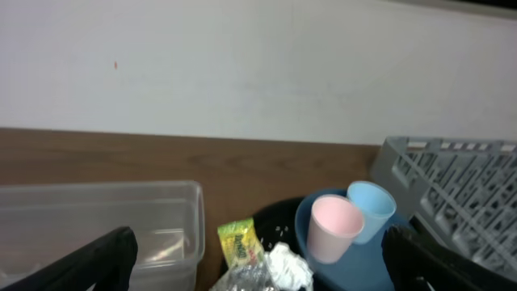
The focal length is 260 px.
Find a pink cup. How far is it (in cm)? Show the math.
Location: (336, 225)
Opposite edges: (310, 251), (349, 201)
Size in pixels = √((349 − 310)² + (251 − 201)²) = 63 px
True size ≈ 9.7 cm
Depth = focal length × true size / size in pixels = 260 × 9.7 / 63 = 40.0 cm
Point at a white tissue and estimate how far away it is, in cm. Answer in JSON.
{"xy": [292, 273], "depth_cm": 36.6}
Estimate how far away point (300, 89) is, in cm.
62.1
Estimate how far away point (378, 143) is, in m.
0.744
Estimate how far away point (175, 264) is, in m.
0.281
